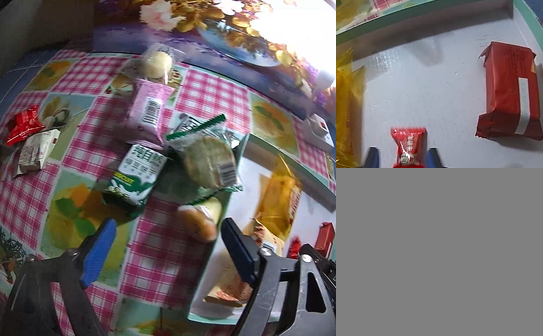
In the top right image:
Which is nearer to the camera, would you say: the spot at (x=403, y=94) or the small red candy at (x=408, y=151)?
The small red candy at (x=408, y=151) is nearer the lens.

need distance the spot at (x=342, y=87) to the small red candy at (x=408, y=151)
My estimate is 8.0 centimeters.

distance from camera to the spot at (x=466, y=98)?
It's 16.2 centimeters away.

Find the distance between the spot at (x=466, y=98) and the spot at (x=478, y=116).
The distance is about 1.8 centimeters.

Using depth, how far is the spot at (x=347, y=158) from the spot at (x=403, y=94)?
It comes to 7.5 centimeters.

